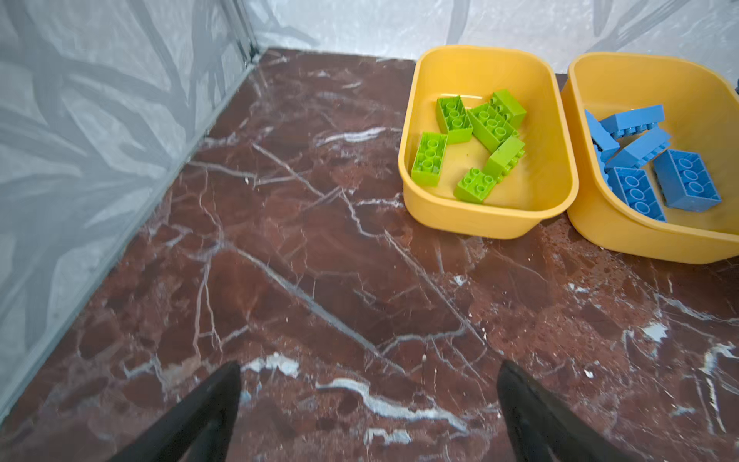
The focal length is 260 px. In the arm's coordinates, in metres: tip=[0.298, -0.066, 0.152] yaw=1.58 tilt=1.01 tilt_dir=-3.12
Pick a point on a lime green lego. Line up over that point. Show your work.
Lime green lego: pixel (452, 118)
Going straight down, the gripper lands at: (368, 390)
Gap right in the picture: about 0.113 m
Gap up in the picture: about 0.286 m
Picture right, in the arm's axes = (cos(yaw), sin(yaw)) = (cos(1.58), sin(1.58)) = (-0.009, 1.000)
Picture up, in the arm's axes = (-sin(yaw), cos(yaw)) = (-1.000, -0.009)
Move = gap right * picture right + gap up * picture up = 0.113 * (-0.009, 1.000) + 0.286 * (-1.000, -0.009) = (-0.287, 0.110) m
Target = tip + move = (0.298, -0.066) + (-0.287, 0.110) = (0.011, 0.044) m
Distance to move = sqrt((-0.287)^2 + 0.110^2) = 0.307 m
Lined up before the move (within 0.02 m)? 0.307 >= 0.02, so no
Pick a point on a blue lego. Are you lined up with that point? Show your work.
Blue lego: pixel (629, 185)
Going straight down, the gripper lands at: (368, 390)
Gap right in the picture: about 0.281 m
Gap up in the picture: about 0.173 m
Picture right, in the arm's axes = (cos(yaw), sin(yaw)) = (cos(1.58), sin(1.58)) = (-0.009, 1.000)
Picture up, in the arm's axes = (-sin(yaw), cos(yaw)) = (-1.000, -0.009)
Move = gap right * picture right + gap up * picture up = 0.281 * (-0.009, 1.000) + 0.173 * (-1.000, -0.009) = (-0.176, 0.279) m
Target = tip + move = (0.298, -0.066) + (-0.176, 0.279) = (0.122, 0.213) m
Distance to move = sqrt((-0.176)^2 + 0.279^2) = 0.330 m
Lined up (within 0.02 m)? 0.330 >= 0.02, so no
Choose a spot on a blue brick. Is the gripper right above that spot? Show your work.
Blue brick: pixel (645, 148)
Going straight down, the gripper lands at: (368, 390)
Gap right in the picture: about 0.308 m
Gap up in the picture: about 0.212 m
Picture right, in the arm's axes = (cos(yaw), sin(yaw)) = (cos(1.58), sin(1.58)) = (-0.009, 1.000)
Picture up, in the arm's axes = (-sin(yaw), cos(yaw)) = (-1.000, -0.009)
Move = gap right * picture right + gap up * picture up = 0.308 * (-0.009, 1.000) + 0.212 * (-1.000, -0.009) = (-0.215, 0.306) m
Target = tip + move = (0.298, -0.066) + (-0.215, 0.306) = (0.083, 0.240) m
Distance to move = sqrt((-0.215)^2 + 0.306^2) = 0.374 m
Lined up (within 0.02 m)? 0.374 >= 0.02, so no
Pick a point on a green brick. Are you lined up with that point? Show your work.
Green brick: pixel (473, 188)
Going straight down, the gripper lands at: (368, 390)
Gap right in the picture: about 0.118 m
Gap up in the picture: about 0.179 m
Picture right, in the arm's axes = (cos(yaw), sin(yaw)) = (cos(1.58), sin(1.58)) = (-0.009, 1.000)
Picture up, in the arm's axes = (-sin(yaw), cos(yaw)) = (-1.000, -0.009)
Move = gap right * picture right + gap up * picture up = 0.118 * (-0.009, 1.000) + 0.179 * (-1.000, -0.009) = (-0.180, 0.116) m
Target = tip + move = (0.298, -0.066) + (-0.180, 0.116) = (0.118, 0.050) m
Distance to move = sqrt((-0.180)^2 + 0.116^2) = 0.214 m
Lined up (within 0.02 m)? 0.214 >= 0.02, so no
